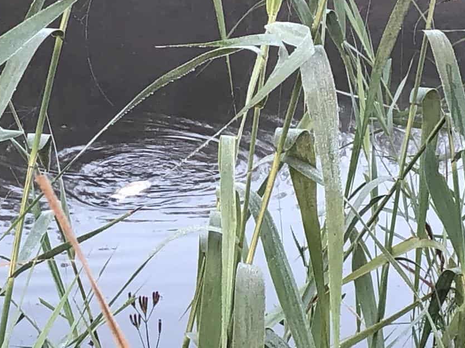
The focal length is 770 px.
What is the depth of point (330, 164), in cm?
81.1
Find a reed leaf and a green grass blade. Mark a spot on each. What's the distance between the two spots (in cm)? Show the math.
Reed leaf: at (329, 164), depth: about 81.1 cm
Green grass blade: at (385, 56), depth: about 112.2 cm
Gap in the image plane: about 20.5 cm
Depth gap = 112.2 - 81.1 = 31.1 cm
Straight-line distance = sqrt(gap in the image plane^2 + depth gap^2) = sqrt(20.5^2 + 31.1^2) = 37.2 cm
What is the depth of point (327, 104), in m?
0.841
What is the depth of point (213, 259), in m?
1.047
